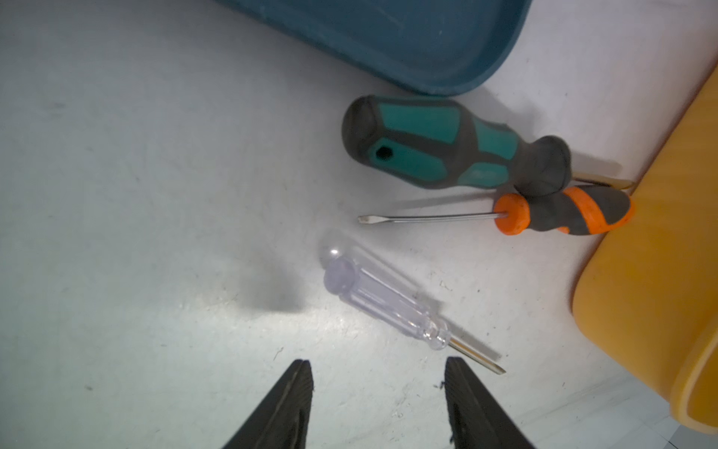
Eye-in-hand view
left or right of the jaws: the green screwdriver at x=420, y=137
right
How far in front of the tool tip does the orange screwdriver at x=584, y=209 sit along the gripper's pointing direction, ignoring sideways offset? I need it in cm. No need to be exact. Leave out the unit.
5
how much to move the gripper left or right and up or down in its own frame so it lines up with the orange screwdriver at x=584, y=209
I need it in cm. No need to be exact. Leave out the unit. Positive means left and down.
[-10, -4]
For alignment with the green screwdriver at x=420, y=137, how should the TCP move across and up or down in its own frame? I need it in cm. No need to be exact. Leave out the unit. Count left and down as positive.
[-2, -8]
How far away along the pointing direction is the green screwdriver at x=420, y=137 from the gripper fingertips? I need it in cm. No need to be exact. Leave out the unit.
2
